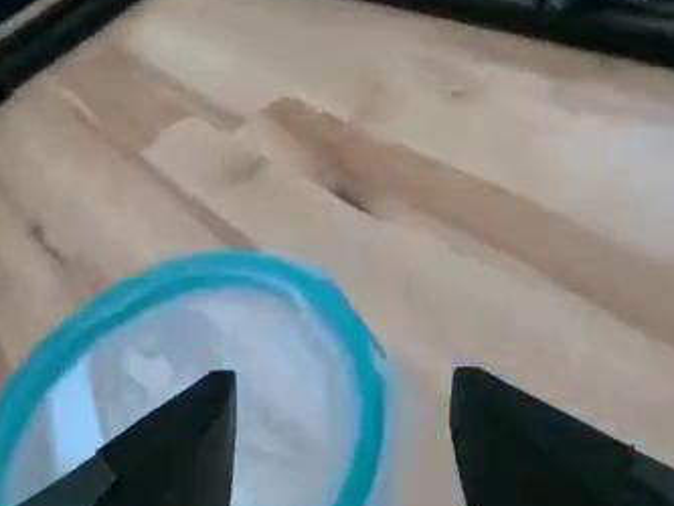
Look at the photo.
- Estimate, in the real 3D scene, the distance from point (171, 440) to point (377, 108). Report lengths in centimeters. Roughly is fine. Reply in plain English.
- Roughly 32 centimeters.
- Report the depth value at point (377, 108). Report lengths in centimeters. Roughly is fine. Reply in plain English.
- Its depth is about 37 centimeters.
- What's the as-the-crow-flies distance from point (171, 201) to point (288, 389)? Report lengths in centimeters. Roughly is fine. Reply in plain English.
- Roughly 17 centimeters in a straight line.
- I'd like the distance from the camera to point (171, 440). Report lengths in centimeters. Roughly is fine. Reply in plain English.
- 8 centimeters, roughly.
